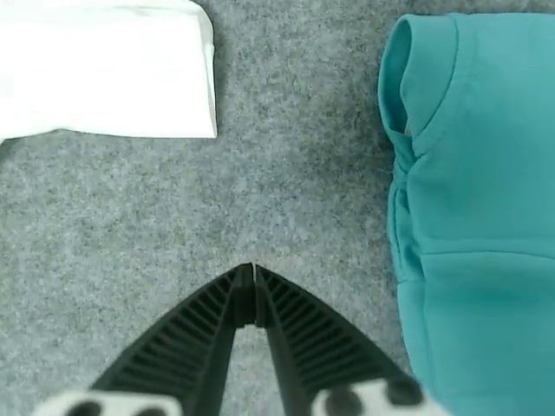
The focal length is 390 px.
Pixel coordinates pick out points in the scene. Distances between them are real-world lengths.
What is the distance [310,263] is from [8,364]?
179 millimetres

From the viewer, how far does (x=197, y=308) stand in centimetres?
10.9

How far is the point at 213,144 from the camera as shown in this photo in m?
0.203

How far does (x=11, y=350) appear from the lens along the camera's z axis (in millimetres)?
218

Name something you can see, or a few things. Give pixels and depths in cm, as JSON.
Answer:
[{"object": "folded white shirt", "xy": [104, 69], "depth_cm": 19.6}]

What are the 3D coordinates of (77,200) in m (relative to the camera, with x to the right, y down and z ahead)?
(-0.107, -0.004, 0.212)

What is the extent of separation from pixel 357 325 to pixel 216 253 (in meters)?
0.081

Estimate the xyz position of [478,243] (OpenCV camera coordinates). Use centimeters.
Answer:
(8.6, 1.5, 16.7)

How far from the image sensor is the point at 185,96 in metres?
0.195

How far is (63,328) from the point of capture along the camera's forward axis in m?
0.214

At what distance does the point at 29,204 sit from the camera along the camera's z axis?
0.215 meters

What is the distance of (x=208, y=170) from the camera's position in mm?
203

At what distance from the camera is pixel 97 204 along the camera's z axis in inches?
8.28

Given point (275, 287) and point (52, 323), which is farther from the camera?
point (52, 323)

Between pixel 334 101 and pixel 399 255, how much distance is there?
0.082 meters

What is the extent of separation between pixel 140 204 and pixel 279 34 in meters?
0.114

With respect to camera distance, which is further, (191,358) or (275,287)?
(275,287)

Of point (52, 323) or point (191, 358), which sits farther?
point (52, 323)
